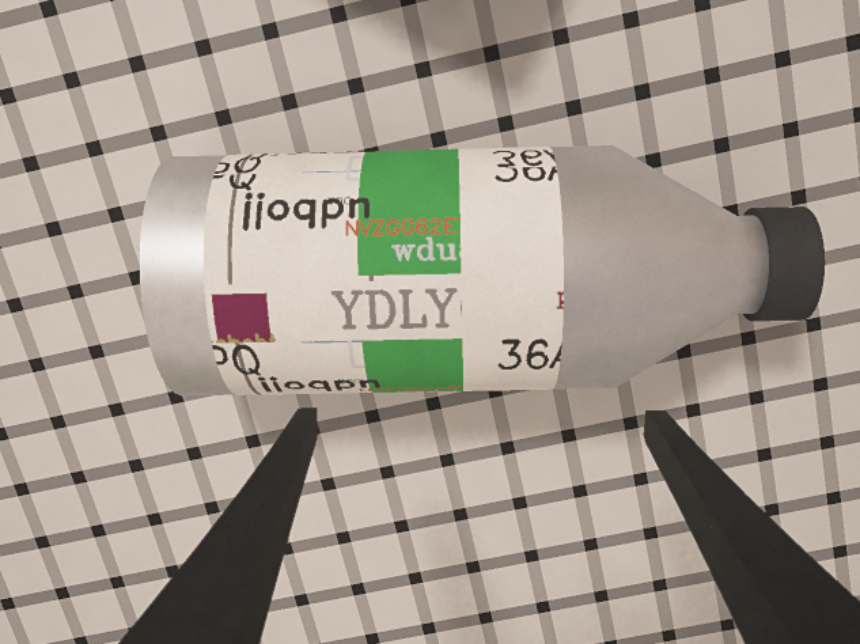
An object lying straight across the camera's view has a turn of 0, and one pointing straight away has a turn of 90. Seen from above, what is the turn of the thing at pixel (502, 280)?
2 deg
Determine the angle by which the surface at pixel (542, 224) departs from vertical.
61 deg
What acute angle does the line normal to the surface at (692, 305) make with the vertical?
33 deg
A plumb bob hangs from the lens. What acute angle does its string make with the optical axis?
15 deg
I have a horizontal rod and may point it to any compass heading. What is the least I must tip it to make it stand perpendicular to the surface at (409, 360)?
59 deg
